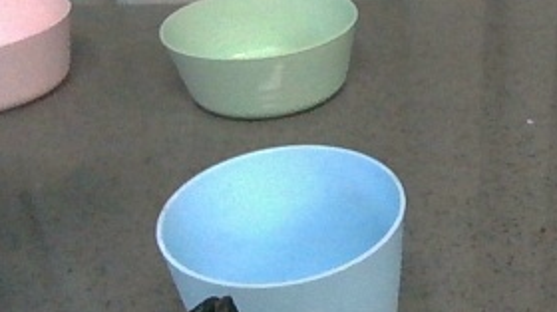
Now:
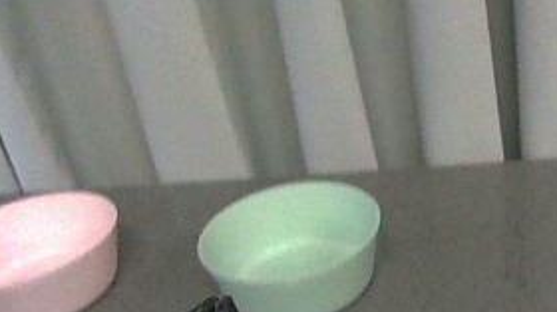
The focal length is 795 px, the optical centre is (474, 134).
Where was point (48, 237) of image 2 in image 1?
out of view
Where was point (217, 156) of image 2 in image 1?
out of view
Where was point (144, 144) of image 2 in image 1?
out of view
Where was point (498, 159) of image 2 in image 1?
out of view
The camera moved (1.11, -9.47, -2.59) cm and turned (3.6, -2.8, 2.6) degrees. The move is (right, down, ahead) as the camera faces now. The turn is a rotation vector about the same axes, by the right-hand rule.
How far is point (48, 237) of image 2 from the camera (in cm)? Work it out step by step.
In image 1: out of view, so can't triangulate
Estimated depth ≈ 57.3 cm
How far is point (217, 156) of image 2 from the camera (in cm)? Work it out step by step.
In image 1: out of view, so can't triangulate
Estimated depth ≈ 68.3 cm
